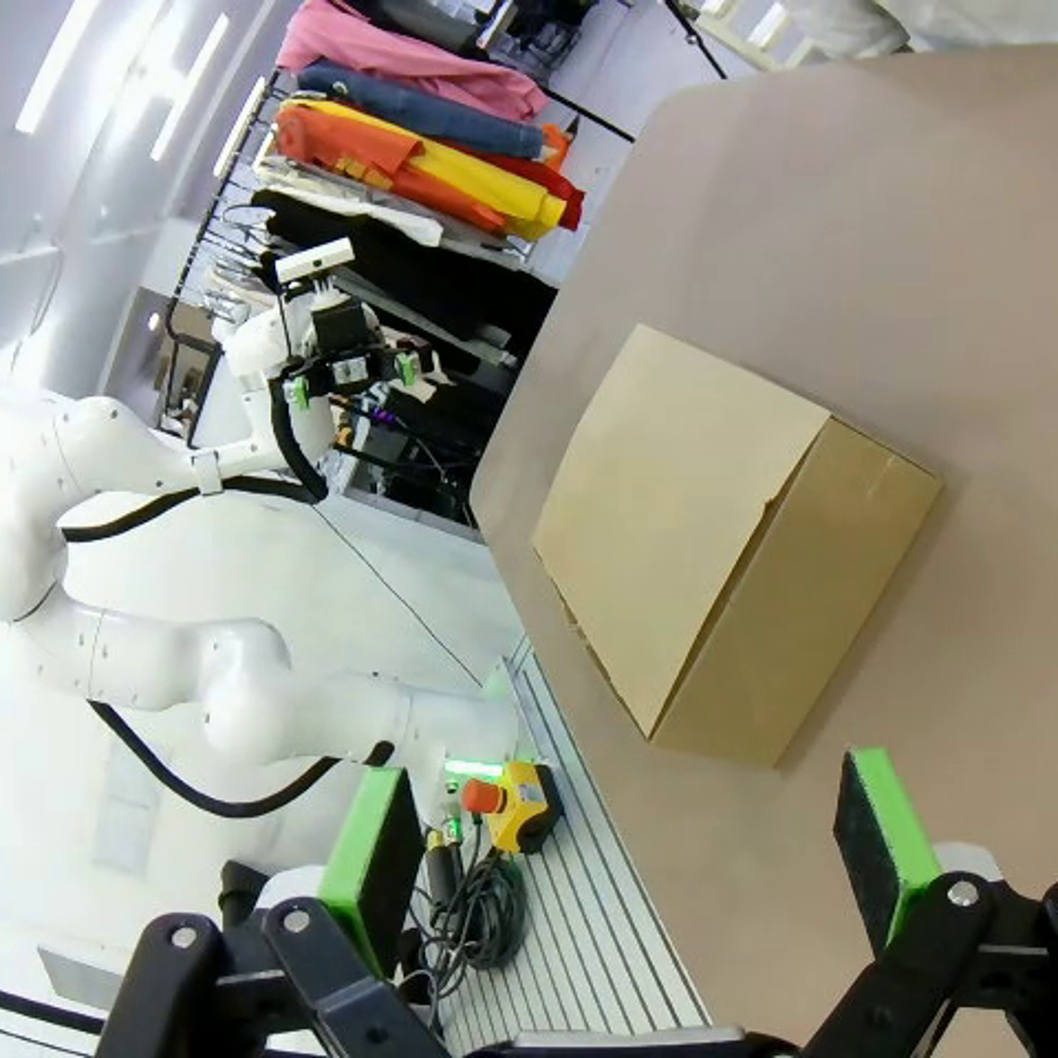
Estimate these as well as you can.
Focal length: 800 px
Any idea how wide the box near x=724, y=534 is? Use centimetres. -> 17.8 centimetres
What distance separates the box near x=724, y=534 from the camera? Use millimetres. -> 378 millimetres
